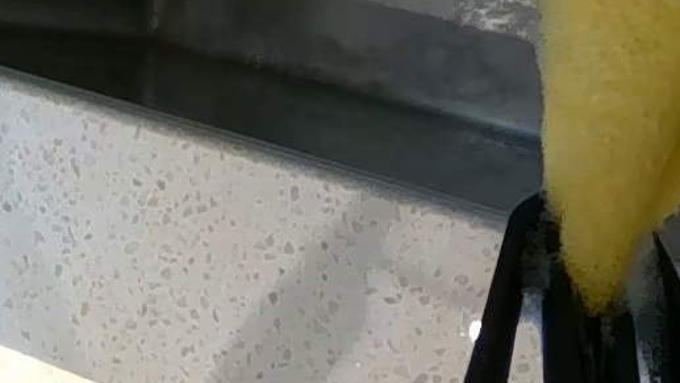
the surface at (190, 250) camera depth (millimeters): 310
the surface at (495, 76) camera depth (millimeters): 483
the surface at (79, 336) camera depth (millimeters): 336
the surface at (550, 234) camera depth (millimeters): 101
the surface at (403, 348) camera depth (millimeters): 275
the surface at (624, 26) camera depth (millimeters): 91
